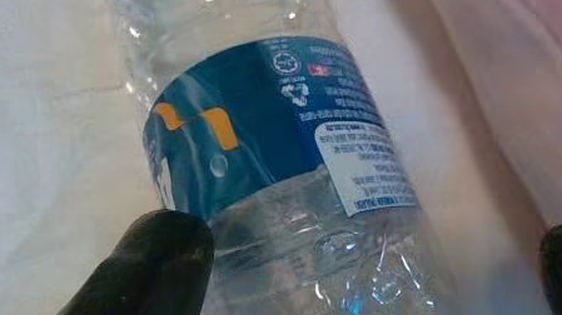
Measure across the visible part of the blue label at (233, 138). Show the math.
Physical size ≈ 5.6 cm
Opposite edges: (148, 152), (378, 116)
Size in the image = √((378 − 148)² + (152 − 116)²) = 233 px
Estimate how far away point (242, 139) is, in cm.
10.6
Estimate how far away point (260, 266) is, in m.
0.104
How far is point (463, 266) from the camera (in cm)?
14.4
